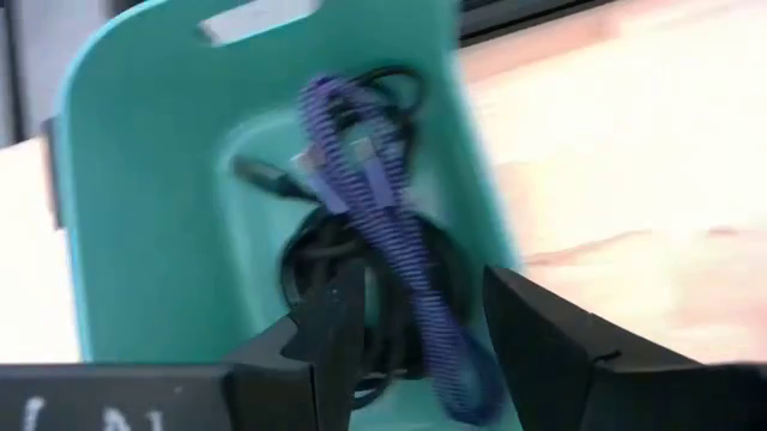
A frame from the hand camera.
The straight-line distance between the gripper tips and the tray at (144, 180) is 12.4 cm.
